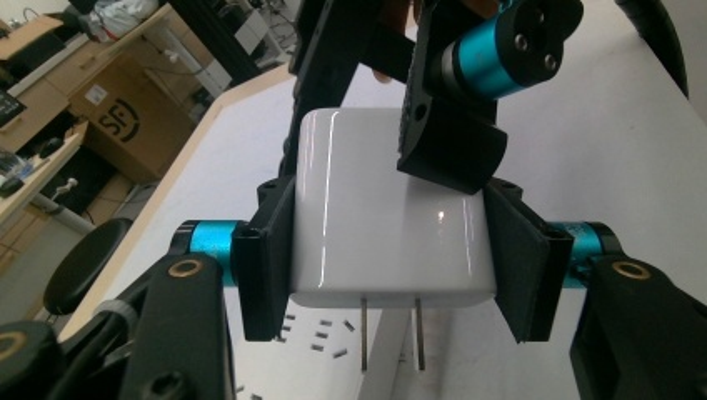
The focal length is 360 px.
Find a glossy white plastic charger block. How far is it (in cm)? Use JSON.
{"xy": [391, 245], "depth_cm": 8.9}
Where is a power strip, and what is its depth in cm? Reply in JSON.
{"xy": [302, 365], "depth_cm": 17.8}
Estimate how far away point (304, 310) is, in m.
0.199
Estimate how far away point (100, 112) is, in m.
2.132
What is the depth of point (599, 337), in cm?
6.7
